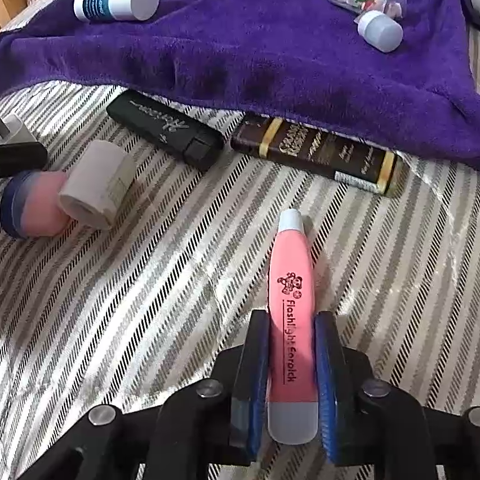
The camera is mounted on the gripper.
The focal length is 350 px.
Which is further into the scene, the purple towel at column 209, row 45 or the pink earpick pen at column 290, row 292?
The purple towel.
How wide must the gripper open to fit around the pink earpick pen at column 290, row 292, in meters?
0.014 meters.
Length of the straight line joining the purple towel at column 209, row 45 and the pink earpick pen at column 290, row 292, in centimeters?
12.0 centimeters.
